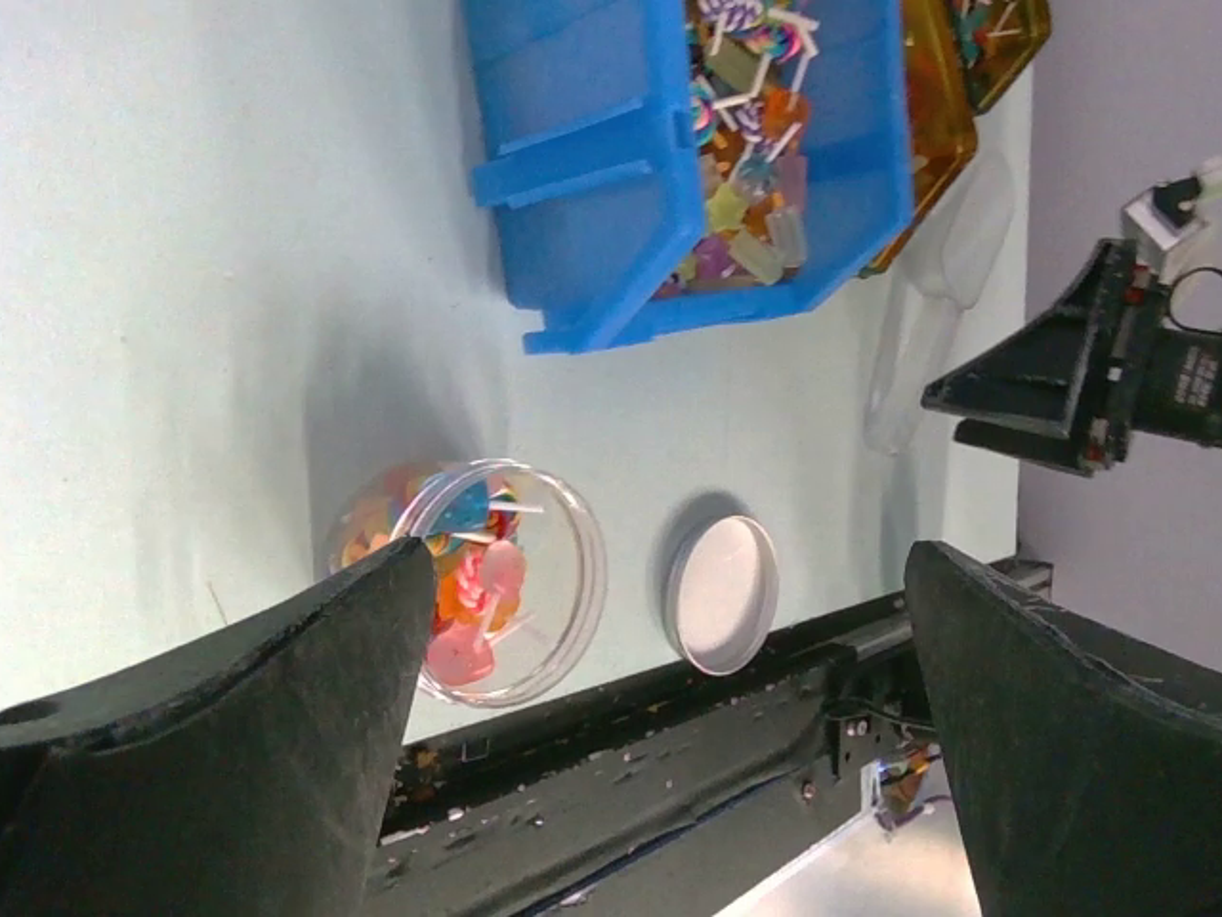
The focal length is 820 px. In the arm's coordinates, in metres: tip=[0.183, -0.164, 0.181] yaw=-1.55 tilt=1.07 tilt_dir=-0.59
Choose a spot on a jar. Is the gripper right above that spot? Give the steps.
Jar: pixel (419, 501)
Going straight down, the gripper lands at: (273, 481)
Gap right in the picture ≈ 0.028 m
Gap up in the picture ≈ -0.006 m
Picture right, in the arm's axes = (cos(yaw), sin(yaw)) = (cos(-1.55), sin(-1.55)) = (0.021, -1.000)
Picture up, in the arm's axes = (-sin(yaw), cos(yaw)) = (1.000, 0.021)
Move = gap right * picture right + gap up * picture up = 0.028 * (0.021, -1.000) + (-0.006) * (1.000, 0.021) = (-0.005, -0.028) m
Target = tip + move = (0.183, -0.164) + (-0.005, -0.028) = (0.178, -0.192) m
Distance to move = sqrt((-0.005)^2 + (-0.028)^2) = 0.028 m
Lined up (within 0.02 m)? 0.028 >= 0.02, so no
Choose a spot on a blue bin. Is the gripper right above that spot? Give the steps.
Blue bin: pixel (589, 172)
Going straight down, the gripper lands at: (273, 481)
Gap right in the picture ≈ 0.075 m
Gap up in the picture ≈ 0.101 m
Picture right, in the arm's axes = (cos(yaw), sin(yaw)) = (cos(-1.55), sin(-1.55)) = (0.021, -1.000)
Picture up, in the arm's axes = (-sin(yaw), cos(yaw)) = (1.000, 0.021)
Move = gap right * picture right + gap up * picture up = 0.075 * (0.021, -1.000) + 0.101 * (1.000, 0.021) = (0.103, -0.073) m
Target = tip + move = (0.183, -0.164) + (0.103, -0.073) = (0.286, -0.237) m
Distance to move = sqrt(0.103^2 + (-0.073)^2) = 0.126 m
Lined up (within 0.02 m)? 0.126 >= 0.02, so no
